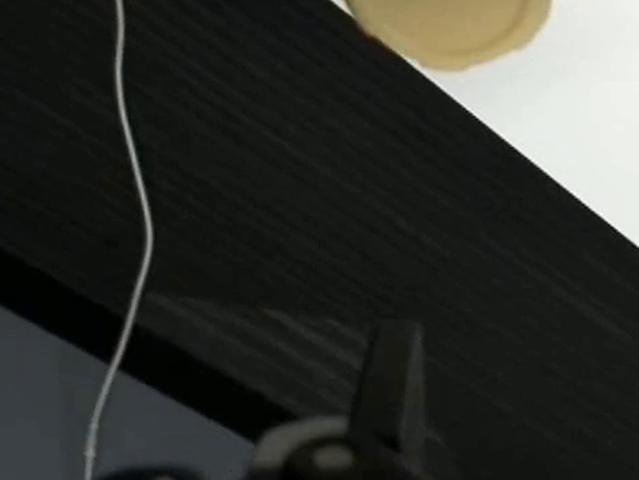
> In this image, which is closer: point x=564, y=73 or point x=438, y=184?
Closer: point x=564, y=73
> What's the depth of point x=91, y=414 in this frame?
1.53 m from the camera.
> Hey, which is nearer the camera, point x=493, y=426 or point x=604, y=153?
Closer: point x=604, y=153
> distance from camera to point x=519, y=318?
1.50 m, roughly.
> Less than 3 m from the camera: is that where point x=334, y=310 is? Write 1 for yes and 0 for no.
1
